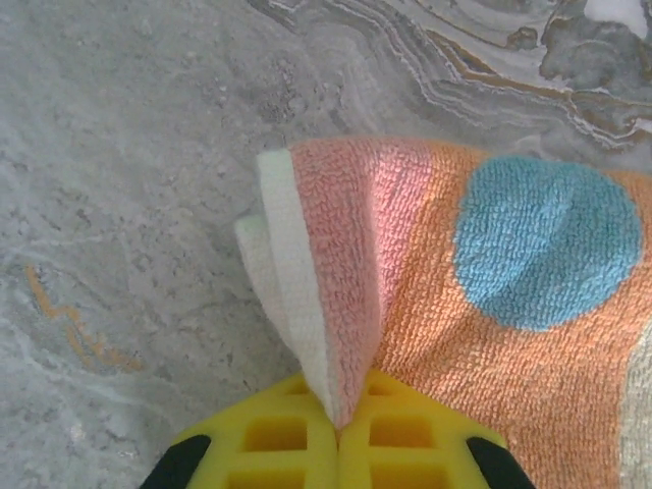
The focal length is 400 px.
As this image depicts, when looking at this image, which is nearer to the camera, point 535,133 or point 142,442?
point 142,442

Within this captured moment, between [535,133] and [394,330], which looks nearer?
[394,330]

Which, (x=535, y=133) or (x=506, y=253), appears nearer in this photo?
(x=506, y=253)

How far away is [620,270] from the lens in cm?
8.9

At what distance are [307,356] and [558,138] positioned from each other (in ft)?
0.305

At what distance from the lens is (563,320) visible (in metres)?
0.090

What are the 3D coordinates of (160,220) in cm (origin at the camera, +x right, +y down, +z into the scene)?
(-3.9, -0.6, 9.1)

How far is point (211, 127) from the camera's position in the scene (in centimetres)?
9.4

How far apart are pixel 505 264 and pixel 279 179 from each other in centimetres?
5.2

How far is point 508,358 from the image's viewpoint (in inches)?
3.54

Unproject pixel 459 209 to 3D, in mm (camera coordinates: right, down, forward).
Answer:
(28, -8, 86)

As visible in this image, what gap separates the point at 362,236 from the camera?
77 mm

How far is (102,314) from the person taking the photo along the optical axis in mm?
89

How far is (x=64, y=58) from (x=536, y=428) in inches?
5.41

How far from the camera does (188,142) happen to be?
0.093 metres

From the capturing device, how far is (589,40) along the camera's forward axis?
113 mm

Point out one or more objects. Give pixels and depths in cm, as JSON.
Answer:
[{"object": "towel", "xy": [489, 265], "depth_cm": 8.7}]

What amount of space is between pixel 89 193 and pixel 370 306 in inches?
2.65
